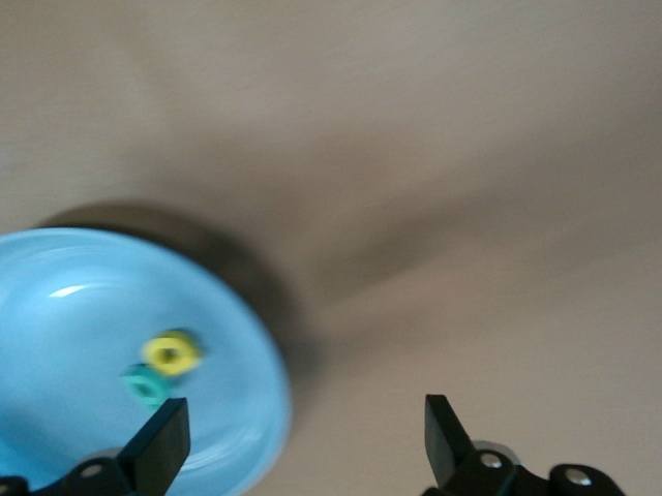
> Where does the blue plate located at (x=88, y=295) sit, left or right, with respect to the gripper?
1: left
2: right
1
> How far vertically does the blue plate located at (x=88, y=295) sit from the gripper's forward line, in the gripper's own frame?
1: down by 3.4 centimeters
2: up by 3.4 centimeters
2
> By how much should the gripper move forward to bring its tips level with the blue plate located at (x=88, y=295)?
1: 12.5 centimeters
2: 5.5 centimeters
3: 18.9 centimeters
4: 8.3 centimeters
2
